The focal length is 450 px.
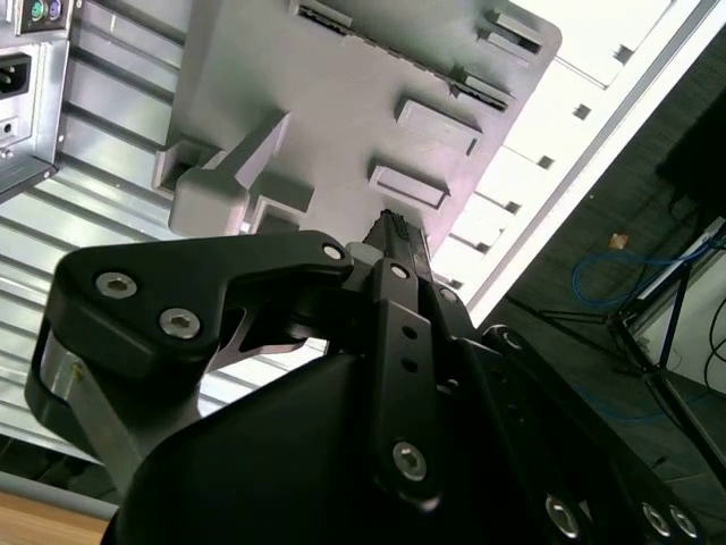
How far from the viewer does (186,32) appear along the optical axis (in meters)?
0.287

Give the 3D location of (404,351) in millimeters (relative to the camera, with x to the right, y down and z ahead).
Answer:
(9, 16, 90)

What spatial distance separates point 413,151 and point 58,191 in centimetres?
27.7

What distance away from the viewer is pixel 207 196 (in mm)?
188

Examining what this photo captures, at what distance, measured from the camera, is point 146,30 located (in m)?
0.287

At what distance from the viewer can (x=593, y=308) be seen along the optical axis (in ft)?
4.569

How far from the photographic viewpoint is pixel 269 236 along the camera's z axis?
0.112 m

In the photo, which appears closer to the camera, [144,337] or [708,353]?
[144,337]

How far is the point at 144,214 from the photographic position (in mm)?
357

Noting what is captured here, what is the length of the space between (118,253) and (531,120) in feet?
0.961

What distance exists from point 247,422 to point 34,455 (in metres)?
2.179

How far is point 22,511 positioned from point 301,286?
102.0 centimetres

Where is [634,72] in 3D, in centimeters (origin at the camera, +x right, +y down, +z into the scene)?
(17.6, -12.7, 28.7)

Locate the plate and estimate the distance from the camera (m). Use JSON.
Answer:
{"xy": [342, 102], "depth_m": 0.299}

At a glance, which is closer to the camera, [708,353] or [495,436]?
[495,436]

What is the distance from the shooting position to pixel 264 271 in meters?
0.099

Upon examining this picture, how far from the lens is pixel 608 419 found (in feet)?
5.467

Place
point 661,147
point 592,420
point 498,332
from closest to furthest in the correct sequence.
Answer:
1. point 592,420
2. point 498,332
3. point 661,147
